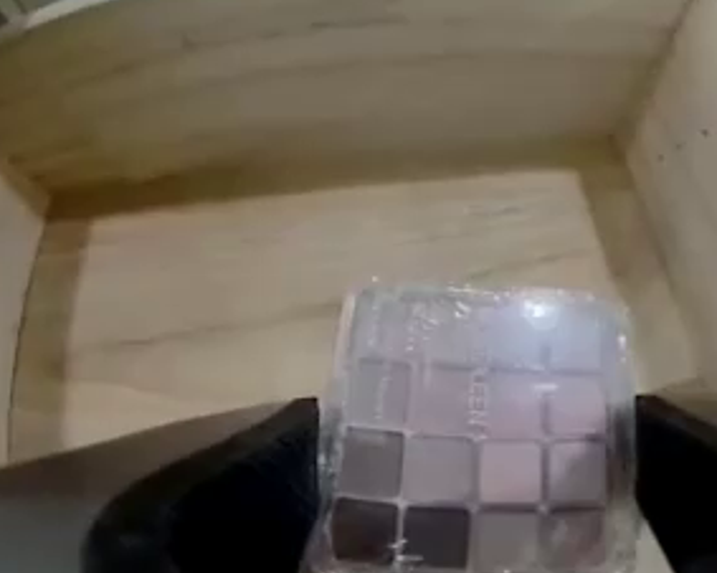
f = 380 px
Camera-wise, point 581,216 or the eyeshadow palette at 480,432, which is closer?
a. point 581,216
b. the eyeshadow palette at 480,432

b. the eyeshadow palette at 480,432

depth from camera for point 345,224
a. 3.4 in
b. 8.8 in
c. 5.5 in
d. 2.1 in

c. 5.5 in

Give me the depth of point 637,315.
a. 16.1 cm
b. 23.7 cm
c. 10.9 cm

c. 10.9 cm

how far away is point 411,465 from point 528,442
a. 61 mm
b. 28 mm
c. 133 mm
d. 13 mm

b. 28 mm

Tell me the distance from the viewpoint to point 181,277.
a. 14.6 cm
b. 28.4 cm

a. 14.6 cm

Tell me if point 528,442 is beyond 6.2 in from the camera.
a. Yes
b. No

b. No

